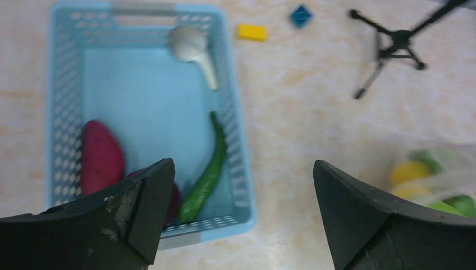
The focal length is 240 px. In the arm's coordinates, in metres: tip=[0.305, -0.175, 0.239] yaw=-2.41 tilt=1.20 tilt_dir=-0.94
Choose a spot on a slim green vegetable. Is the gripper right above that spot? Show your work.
Slim green vegetable: pixel (205, 184)
Spot straight below the gripper: (206, 192)
Gap right in the picture ≈ -0.002 m
Gap up in the picture ≈ 0.011 m
Picture right, in the arm's axes = (cos(yaw), sin(yaw)) = (cos(-2.41), sin(-2.41)) = (-0.744, -0.668)
Picture up, in the arm's axes = (-sin(yaw), cos(yaw)) = (0.668, -0.744)
Move = gap right × picture right + gap up × picture up = -0.002 × (-0.744, -0.668) + 0.011 × (0.668, -0.744) = (0.009, -0.007) m
Target = tip + move = (0.305, -0.175) + (0.009, -0.007) = (0.314, -0.182) m
Length of the move = √(0.009² + (-0.007)²) = 0.011 m
Lined up (within 0.02 m)? 0.011 < 0.02, so yes
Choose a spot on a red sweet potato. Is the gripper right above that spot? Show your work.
Red sweet potato: pixel (103, 157)
Spot straight below the gripper: (206, 192)
Gap right in the picture ≈ -0.127 m
Gap up in the picture ≈ 0.036 m
Picture right, in the arm's axes = (cos(yaw), sin(yaw)) = (cos(-2.41), sin(-2.41)) = (-0.744, -0.668)
Picture up, in the arm's axes = (-sin(yaw), cos(yaw)) = (0.668, -0.744)
Move = gap right × picture right + gap up × picture up = -0.127 × (-0.744, -0.668) + 0.036 × (0.668, -0.744) = (0.119, 0.058) m
Target = tip + move = (0.305, -0.175) + (0.119, 0.058) = (0.424, -0.117) m
Length of the move = √(0.119² + 0.058²) = 0.132 m
Lined up (within 0.02 m)? 0.132 ≥ 0.02, so no
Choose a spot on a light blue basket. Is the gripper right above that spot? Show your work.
Light blue basket: pixel (121, 84)
Spot straight below the gripper: (206, 192)
Gap right in the picture ≈ -0.132 m
Gap up in the picture ≈ 0.155 m
Picture right, in the arm's axes = (cos(yaw), sin(yaw)) = (cos(-2.41), sin(-2.41)) = (-0.744, -0.668)
Picture up, in the arm's axes = (-sin(yaw), cos(yaw)) = (0.668, -0.744)
Move = gap right × picture right + gap up × picture up = -0.132 × (-0.744, -0.668) + 0.155 × (0.668, -0.744) = (0.202, -0.027) m
Target = tip + move = (0.305, -0.175) + (0.202, -0.027) = (0.507, -0.202) m
Length of the move = √(0.202² + (-0.027)²) = 0.204 m
Lined up (within 0.02 m)? 0.204 ≥ 0.02, so no
